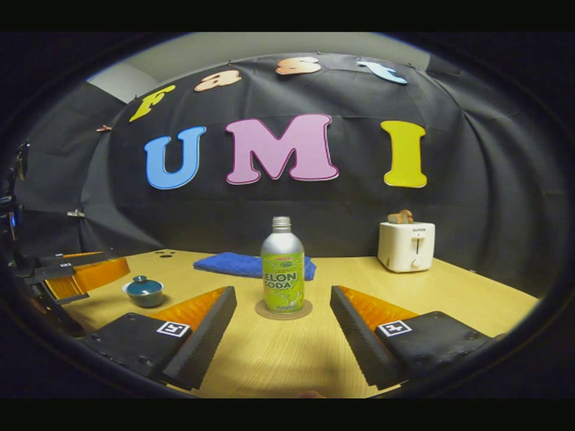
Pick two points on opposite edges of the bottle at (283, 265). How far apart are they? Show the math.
True size ≈ 6.4 cm
Edge pixels: (262, 265), (304, 265)
Size in pixels = 304 − 262 = 42 px
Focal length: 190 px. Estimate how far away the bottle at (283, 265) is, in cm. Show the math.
Distance from the camera = focal length × true size ÷ size in pixels = 190 × 6.4 ÷ 42 = 29.0 cm
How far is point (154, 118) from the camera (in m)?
0.579
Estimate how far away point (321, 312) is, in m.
0.279
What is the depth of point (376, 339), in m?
0.065
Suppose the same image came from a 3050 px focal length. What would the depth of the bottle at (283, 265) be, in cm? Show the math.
Distance from the camera = focal length × true size ÷ size in pixels = 3050 × 6.4 ÷ 42 = 464.8 cm
